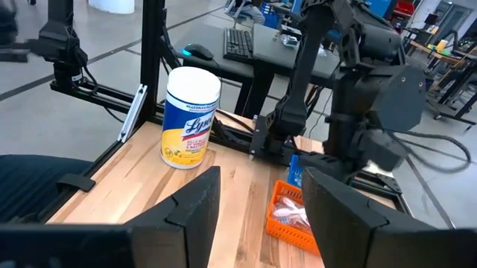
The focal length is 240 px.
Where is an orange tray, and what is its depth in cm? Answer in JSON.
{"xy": [291, 234], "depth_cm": 45.6}
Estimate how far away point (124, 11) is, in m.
3.850
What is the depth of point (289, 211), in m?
0.478
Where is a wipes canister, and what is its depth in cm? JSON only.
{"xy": [192, 95], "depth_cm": 45.6}
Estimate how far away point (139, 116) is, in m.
0.636
